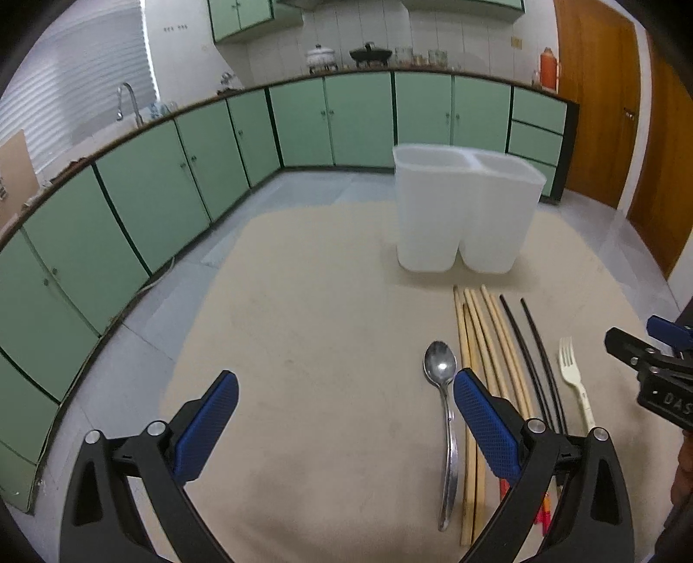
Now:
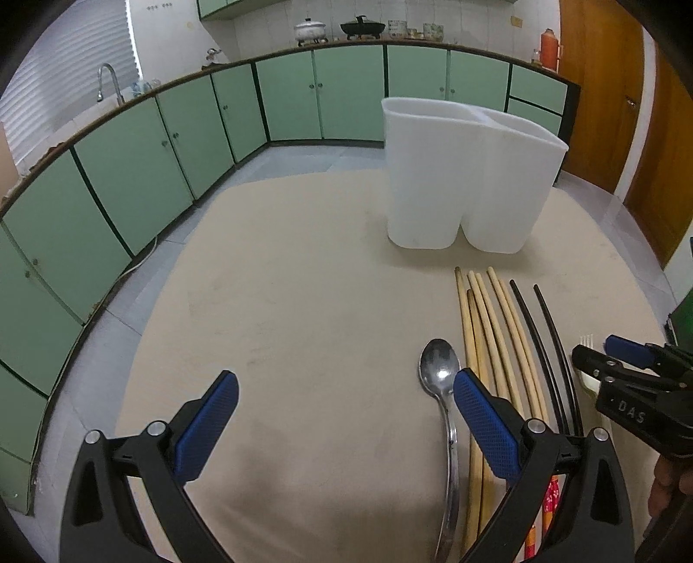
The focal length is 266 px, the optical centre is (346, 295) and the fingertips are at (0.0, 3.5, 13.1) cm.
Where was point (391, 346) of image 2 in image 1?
[401, 349]
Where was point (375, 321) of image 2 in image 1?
[387, 329]
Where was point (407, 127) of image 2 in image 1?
[413, 176]
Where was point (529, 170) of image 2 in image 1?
[512, 205]
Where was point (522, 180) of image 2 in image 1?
[508, 213]
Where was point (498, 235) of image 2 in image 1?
[490, 258]
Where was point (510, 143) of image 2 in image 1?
[496, 184]
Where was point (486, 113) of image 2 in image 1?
[478, 156]
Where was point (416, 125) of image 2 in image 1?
[419, 174]
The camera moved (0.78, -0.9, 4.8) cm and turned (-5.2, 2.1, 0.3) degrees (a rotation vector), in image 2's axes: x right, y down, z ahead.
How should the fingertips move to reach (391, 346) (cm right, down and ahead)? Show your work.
Same point in image 1: (401, 349)
Lens distortion: small
With the camera's turn undone = (401, 349) rotated by (5.2, -2.1, -0.3) degrees = (390, 324)
Disparity in y = 324 - 346 = -22 px
Pixels from centre = 324 - 295 = 29 px
Depth = (focal length × move down - pixels from centre × move ahead) / disparity = (266 × (-0.9) - 29 × 4.8) / (-22) = (-239.4 - 139.2) / (-22) = -378.6 / (-22) = 17.2 cm
Right of the camera = (x - centre x) × depth / focal length = (391 - 346) × 17.2 / 266 = 2.9 cm
Down from the camera = (y - centre y) × depth / focal length = (346 - 295) × 17.2 / 266 = 3.3 cm
Offset = (right, down, depth) - fingertips = (2.9, 3.3, 17.2) - (0.0, 3.5, 13.1) = (2.9, -0.2, 4.1) cm
Is that point where the fingertips would close? no
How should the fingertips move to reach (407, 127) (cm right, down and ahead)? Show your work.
Same point in image 1: (413, 176)
Lens distortion: too large to triangulate
Depth ≈ 14.5 cm
Right of the camera ≈ 4.0 cm
Down from the camera ≈ -10.9 cm
Offset = (right, down, depth) - fingertips = (4.0, -10.9, 14.5) - (0.0, 3.5, 13.1) = (4.0, -14.4, 1.4) cm
Is that point where the fingertips would close? no
